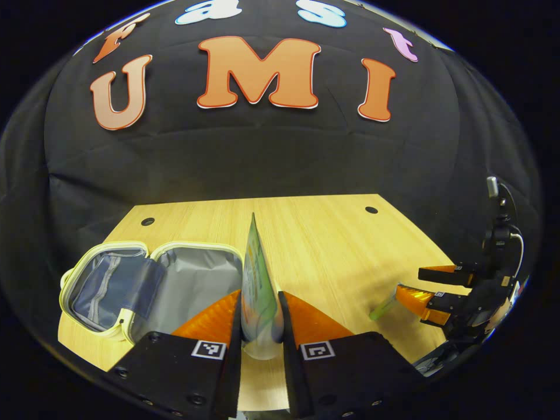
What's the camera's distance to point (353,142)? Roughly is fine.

I'd say 63 cm.

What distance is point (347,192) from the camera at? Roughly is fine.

The depth is 78 cm.

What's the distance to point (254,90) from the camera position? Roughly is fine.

Point (254,90) sits about 45 cm away.

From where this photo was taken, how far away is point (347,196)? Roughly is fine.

It's about 79 cm away.

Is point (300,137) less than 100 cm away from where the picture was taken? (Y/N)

Y.

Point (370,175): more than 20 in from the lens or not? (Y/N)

Y.

